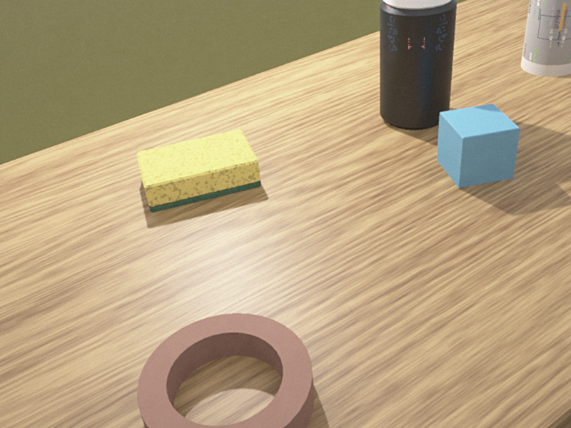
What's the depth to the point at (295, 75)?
84.9 cm

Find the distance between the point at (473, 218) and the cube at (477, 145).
6.9 cm

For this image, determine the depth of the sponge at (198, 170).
60.4 cm

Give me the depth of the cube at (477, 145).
57.1 cm

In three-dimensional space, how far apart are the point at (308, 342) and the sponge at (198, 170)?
22.6 cm

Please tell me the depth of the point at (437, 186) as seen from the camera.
60.2 cm

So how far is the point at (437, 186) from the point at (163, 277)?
27.2 cm

